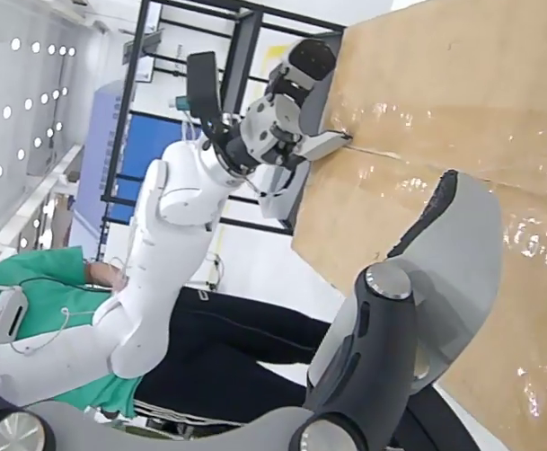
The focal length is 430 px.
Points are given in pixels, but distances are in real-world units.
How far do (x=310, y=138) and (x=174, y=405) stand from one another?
919 millimetres

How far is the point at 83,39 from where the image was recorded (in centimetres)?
531.3

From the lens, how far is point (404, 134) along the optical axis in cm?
34.0

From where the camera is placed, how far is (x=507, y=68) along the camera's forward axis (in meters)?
0.252

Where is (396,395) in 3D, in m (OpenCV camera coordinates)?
(0.019, 0.027, 0.078)

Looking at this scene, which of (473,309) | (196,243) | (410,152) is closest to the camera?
(473,309)

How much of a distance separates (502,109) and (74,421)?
26.4 centimetres

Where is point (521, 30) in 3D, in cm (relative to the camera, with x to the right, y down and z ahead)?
(13.5, -10.5, 24.3)

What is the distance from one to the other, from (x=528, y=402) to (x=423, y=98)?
0.636ft

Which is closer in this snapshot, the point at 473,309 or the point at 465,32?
the point at 473,309

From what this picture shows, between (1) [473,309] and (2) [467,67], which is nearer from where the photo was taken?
(1) [473,309]

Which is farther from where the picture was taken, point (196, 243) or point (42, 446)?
point (196, 243)

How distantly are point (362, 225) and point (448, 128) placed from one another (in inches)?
4.51

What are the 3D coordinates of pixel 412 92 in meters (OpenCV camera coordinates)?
(0.101, -0.098, 0.333)

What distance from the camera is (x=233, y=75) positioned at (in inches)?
60.92

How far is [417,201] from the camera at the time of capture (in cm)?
31.9

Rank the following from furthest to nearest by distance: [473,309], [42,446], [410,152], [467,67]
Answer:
[410,152], [467,67], [473,309], [42,446]

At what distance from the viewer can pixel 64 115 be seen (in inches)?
216.49

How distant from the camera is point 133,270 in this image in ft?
2.064

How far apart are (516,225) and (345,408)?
20.5 centimetres

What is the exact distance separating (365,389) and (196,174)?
0.477 metres

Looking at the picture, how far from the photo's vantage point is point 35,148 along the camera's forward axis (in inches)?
213.57

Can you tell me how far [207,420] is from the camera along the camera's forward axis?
1.130 meters
